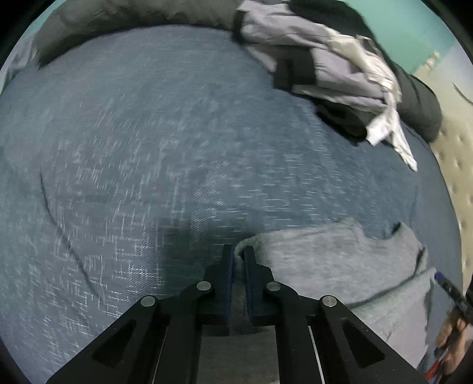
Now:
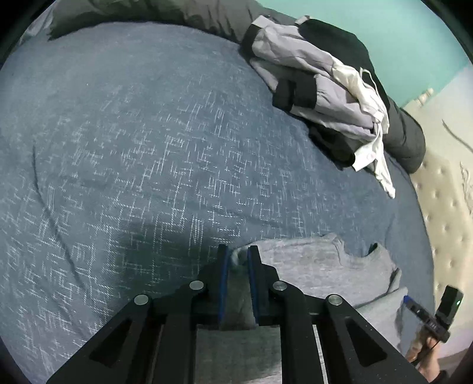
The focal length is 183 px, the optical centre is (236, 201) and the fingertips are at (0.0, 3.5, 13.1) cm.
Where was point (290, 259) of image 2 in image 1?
[302, 250]
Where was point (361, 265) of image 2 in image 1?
[384, 248]
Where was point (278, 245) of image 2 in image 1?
[287, 237]
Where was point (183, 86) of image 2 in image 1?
[174, 86]
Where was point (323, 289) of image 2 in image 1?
[342, 279]
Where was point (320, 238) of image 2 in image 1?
[335, 224]
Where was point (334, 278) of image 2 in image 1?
[355, 265]
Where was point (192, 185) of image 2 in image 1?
[190, 185]
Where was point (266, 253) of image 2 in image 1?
[273, 247]
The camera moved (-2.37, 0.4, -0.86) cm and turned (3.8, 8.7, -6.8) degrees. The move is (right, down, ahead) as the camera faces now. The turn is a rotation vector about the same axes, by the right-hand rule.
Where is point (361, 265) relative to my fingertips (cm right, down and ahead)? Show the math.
Same point in image 1: (384, 248)
Lens distortion: too large to triangulate
Depth ≈ 21.0 cm
Right of the camera ≈ 18.4 cm
Down from the camera ≈ 9.3 cm
Offset = (right, down, depth) - fingertips = (18.4, 9.3, 21.0) - (0.0, 3.5, 13.1) = (18.4, 5.8, 7.9) cm
Would the fingertips close on that exact spot? no
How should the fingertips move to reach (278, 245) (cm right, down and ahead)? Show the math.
Same point in image 1: (287, 237)
Lens distortion: small
Without the rotation = (287, 237) rotated by (-3.8, -8.7, 6.8) degrees = (253, 253)
Parallax in x = 253 - 278 = -25 px
Pixels from centre = 253 - 236 = 17 px
Depth = (focal length × move right - pixels from centre × move ahead) / parallax = (183 × (-2.37) - 17 × (-0.86)) / (-25) = (-433.71 - (-14.62)) / (-25) = -419.09 / (-25) = 16.8 cm
Right of the camera ≈ 4.1 cm
Down from the camera ≈ 4.2 cm
Offset = (right, down, depth) - fingertips = (4.1, 4.2, 16.8) - (0.0, 3.5, 13.1) = (4.1, 0.7, 3.7) cm
Would the fingertips close on that exact spot? no
